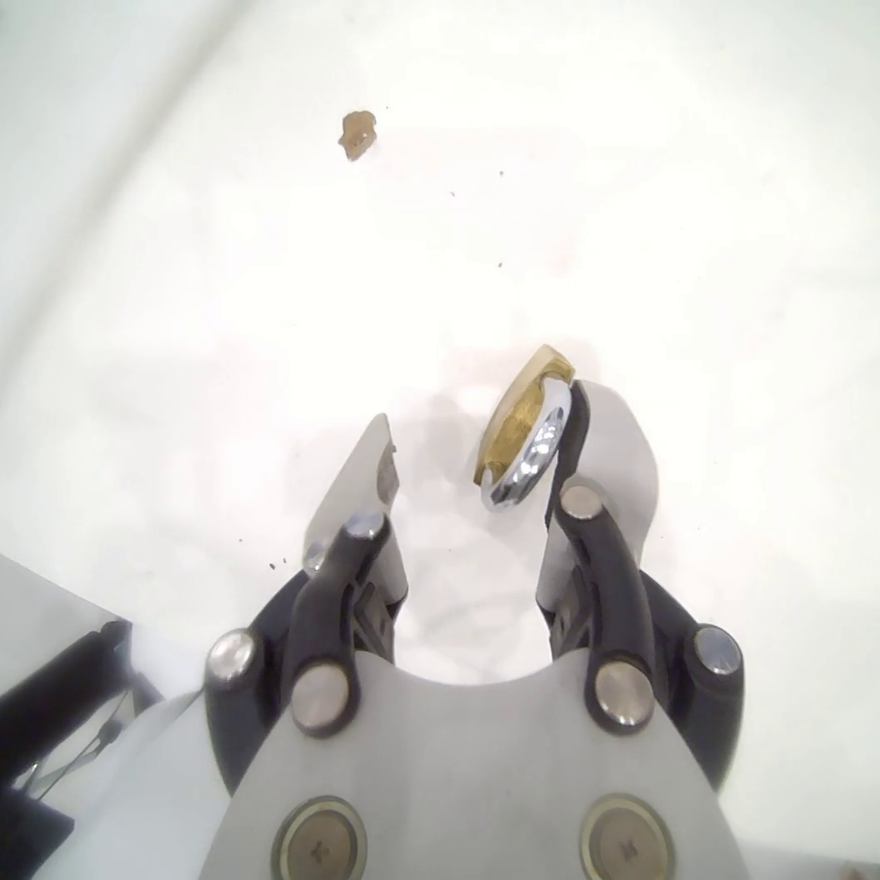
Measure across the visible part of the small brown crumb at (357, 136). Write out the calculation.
Real size ≈ 1.4 cm
Endpoints: (356, 110), (358, 158)
Size in pixels = √((358 - 356)² + (158 - 110)²) = 48 px
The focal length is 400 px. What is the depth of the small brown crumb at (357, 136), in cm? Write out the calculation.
Distance from the camera = focal length · real size / size in pixels = 400 · 1.4 / 48 = 11.7 cm
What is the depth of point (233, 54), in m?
0.12
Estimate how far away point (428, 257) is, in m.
0.13
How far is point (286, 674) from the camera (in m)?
0.06
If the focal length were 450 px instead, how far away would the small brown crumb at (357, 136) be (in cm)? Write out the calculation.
Distance from the camera = focal length · real size / size in pixels = 450 · 1.4 / 48 = 13.1 cm
